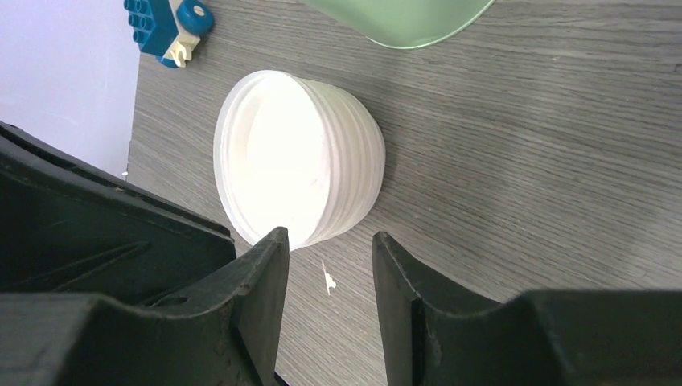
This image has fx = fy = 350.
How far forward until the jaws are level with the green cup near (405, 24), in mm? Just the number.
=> 82
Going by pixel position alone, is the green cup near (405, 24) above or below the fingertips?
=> Above.
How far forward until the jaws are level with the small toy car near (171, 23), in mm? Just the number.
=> 202
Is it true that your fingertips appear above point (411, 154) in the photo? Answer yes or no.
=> No.
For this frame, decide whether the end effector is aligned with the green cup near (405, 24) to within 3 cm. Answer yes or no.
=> No.
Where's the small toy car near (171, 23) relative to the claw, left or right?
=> left
